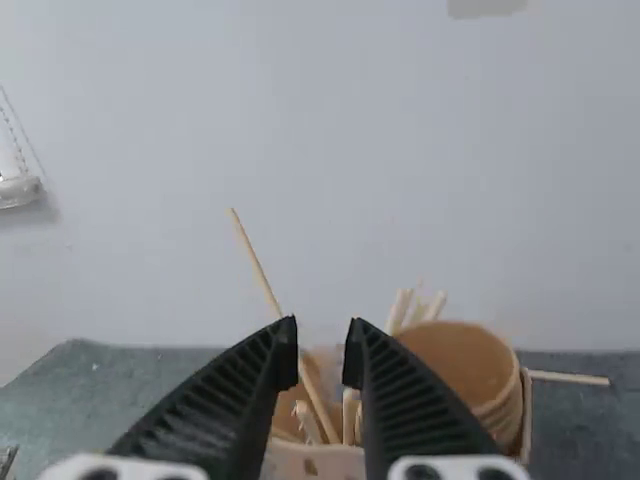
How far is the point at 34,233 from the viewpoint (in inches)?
23.90

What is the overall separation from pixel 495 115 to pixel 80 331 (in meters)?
0.653

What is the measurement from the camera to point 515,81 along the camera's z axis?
358mm

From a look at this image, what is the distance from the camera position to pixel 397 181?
0.434 meters

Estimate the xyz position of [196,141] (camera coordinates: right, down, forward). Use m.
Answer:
(-0.140, -0.104, 0.470)

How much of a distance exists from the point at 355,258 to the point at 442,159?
145 millimetres

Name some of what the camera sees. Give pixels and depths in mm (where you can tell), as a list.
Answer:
- pale wall [400, 150]: 416 mm
- cups [470, 375]

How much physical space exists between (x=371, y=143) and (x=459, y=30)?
4.63 inches

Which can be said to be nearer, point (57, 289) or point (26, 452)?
point (26, 452)

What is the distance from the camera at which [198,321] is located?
609 mm

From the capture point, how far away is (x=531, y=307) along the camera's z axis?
46.3 centimetres

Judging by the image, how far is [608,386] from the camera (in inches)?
15.83

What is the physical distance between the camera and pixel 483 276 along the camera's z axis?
18.13 inches

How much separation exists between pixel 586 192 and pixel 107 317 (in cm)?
62.5

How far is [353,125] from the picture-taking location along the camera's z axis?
0.417 m

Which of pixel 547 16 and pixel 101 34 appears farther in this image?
pixel 101 34

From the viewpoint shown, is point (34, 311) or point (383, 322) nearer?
point (383, 322)

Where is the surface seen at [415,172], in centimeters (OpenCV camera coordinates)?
(8.0, -6.5, 42.4)
